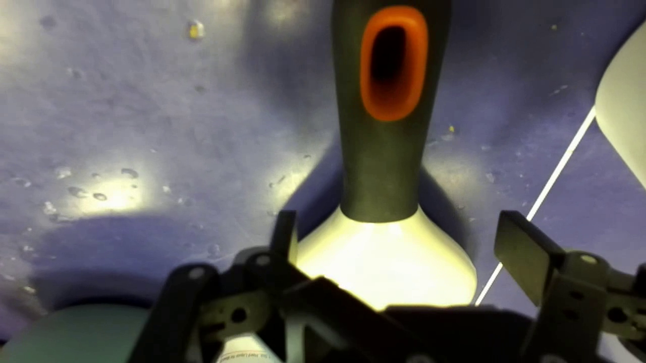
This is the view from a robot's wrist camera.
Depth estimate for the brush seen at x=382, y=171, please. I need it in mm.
145 millimetres
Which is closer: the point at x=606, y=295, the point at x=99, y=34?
the point at x=606, y=295
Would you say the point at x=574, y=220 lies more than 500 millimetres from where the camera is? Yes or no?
no
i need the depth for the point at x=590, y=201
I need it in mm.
211 millimetres
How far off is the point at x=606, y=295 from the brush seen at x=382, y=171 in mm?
78 millimetres
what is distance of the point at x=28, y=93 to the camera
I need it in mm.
151 millimetres
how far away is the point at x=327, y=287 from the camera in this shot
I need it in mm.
94 millimetres
